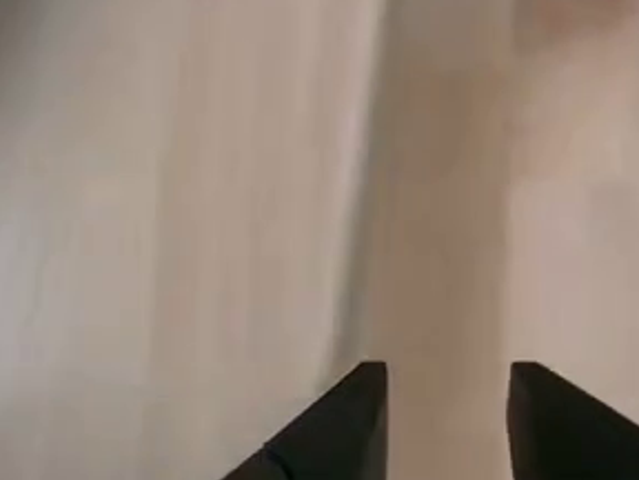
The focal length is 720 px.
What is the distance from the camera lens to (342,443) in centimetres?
7.6

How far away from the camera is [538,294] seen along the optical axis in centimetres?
25.4

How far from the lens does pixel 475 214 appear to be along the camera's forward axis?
270 millimetres

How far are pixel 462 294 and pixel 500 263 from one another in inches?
0.71

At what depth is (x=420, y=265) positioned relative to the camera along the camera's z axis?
27.1 cm

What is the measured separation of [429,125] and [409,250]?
0.052 m

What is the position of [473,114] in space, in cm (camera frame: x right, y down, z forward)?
(6.1, -4.9, 28.2)

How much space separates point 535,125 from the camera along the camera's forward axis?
0.897ft

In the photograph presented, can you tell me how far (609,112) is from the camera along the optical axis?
267mm

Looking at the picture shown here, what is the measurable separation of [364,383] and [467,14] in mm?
237

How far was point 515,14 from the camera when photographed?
290 millimetres

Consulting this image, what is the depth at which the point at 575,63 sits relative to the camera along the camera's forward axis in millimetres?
276

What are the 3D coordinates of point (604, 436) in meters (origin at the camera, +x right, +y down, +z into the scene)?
(0.032, 0.022, 0.077)

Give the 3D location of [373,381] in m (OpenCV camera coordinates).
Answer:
(0.008, 0.019, 0.098)

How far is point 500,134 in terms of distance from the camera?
0.908 feet

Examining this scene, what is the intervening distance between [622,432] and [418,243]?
196 millimetres

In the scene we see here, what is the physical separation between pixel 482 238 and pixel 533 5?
0.330 feet
